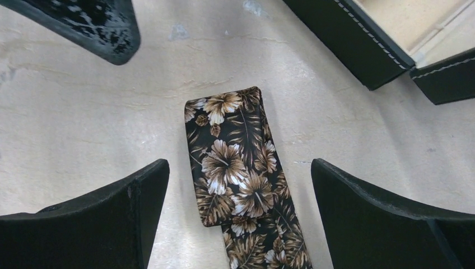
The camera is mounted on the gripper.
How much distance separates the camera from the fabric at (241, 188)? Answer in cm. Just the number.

14.5

